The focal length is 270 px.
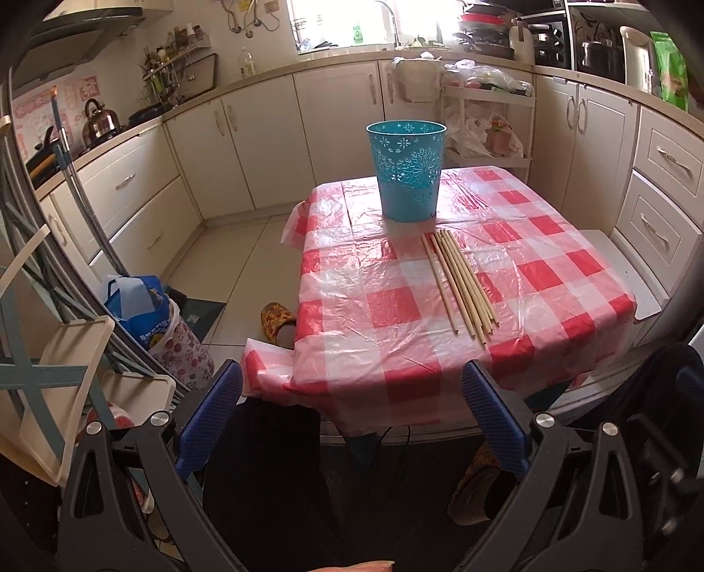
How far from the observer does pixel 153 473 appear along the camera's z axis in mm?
41

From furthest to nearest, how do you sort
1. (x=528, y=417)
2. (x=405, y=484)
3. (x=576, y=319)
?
(x=405, y=484), (x=576, y=319), (x=528, y=417)

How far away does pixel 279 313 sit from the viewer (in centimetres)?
87.1

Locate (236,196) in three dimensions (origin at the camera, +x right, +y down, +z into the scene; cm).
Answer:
(-64.1, -50.6, 136.6)

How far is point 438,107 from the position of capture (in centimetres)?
97.6

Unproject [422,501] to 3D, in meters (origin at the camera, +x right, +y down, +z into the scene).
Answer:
(0.166, 0.496, 0.463)

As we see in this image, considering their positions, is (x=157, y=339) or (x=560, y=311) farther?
(x=157, y=339)

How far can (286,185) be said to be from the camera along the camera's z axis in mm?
1325

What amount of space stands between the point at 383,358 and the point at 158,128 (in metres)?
1.56

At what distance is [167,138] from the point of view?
1067mm

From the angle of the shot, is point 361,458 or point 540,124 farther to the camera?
point 540,124

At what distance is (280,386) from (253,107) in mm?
1264

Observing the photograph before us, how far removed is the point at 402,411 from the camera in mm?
291

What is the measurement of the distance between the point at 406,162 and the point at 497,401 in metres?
0.38

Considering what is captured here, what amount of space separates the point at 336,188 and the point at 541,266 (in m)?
0.46

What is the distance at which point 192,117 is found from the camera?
1.02 m

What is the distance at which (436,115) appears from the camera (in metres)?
1.01
